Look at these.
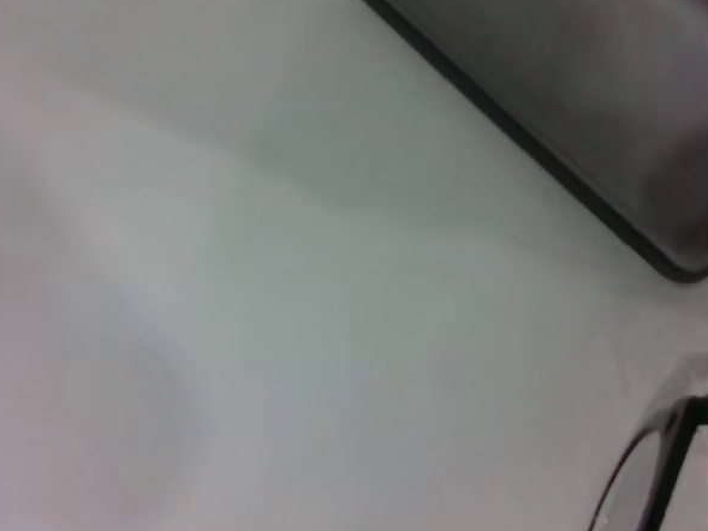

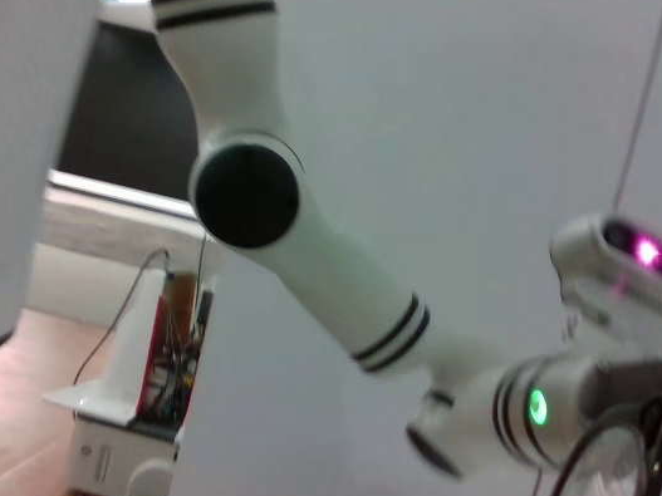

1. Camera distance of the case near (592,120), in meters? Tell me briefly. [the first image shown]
Around 0.22 m.
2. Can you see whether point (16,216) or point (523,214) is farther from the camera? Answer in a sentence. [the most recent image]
The farther one is point (523,214).
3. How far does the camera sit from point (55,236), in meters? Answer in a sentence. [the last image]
I'd estimate 2.49 m.
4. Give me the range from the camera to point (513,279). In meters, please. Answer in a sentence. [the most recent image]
I'd say 0.71 m.
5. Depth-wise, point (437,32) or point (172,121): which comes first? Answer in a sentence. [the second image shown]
Pretty sure it's point (437,32).
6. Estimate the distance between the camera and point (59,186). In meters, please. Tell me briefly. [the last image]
2.71 m, roughly.
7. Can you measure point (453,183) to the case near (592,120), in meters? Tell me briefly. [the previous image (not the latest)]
~0.04 m
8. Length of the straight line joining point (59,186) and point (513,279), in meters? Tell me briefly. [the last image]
Approximately 2.31 m.
